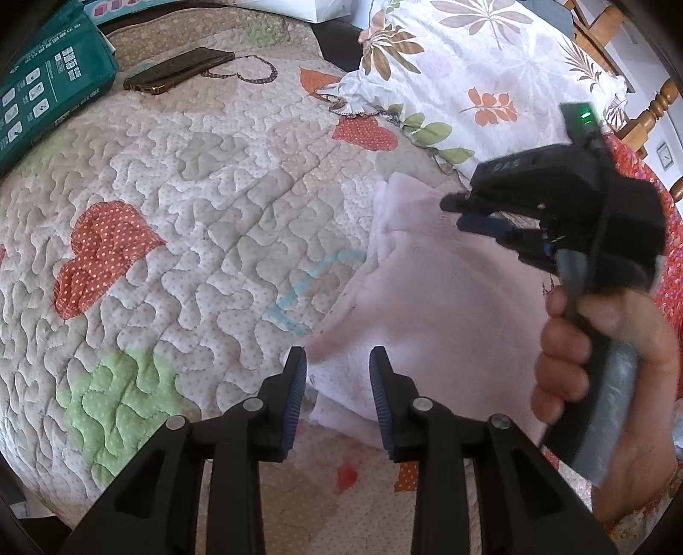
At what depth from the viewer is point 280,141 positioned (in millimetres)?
227

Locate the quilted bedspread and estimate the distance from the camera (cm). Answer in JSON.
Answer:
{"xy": [179, 222], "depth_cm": 15.4}

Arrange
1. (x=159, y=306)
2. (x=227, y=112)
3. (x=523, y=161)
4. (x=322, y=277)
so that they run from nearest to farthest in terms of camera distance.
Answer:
(x=523, y=161), (x=159, y=306), (x=322, y=277), (x=227, y=112)

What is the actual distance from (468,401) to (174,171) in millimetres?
282

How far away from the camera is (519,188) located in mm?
117

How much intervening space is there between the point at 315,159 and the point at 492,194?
0.169 metres

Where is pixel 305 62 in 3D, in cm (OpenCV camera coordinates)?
(-5.7, -38.0, 32.6)

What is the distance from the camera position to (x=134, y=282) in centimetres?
12.4

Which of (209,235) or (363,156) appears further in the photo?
(363,156)

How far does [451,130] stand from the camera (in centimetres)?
29.5

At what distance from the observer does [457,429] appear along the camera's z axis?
0.066 metres

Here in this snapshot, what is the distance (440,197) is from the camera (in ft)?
0.832

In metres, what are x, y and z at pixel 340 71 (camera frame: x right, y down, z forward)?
(0.003, -0.384, 0.357)

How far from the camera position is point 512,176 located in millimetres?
113

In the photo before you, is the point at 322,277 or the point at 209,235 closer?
the point at 209,235

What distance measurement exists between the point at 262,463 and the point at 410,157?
0.351 metres

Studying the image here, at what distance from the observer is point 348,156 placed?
0.261m

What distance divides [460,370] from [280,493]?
142mm

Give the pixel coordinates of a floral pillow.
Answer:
(482,72)
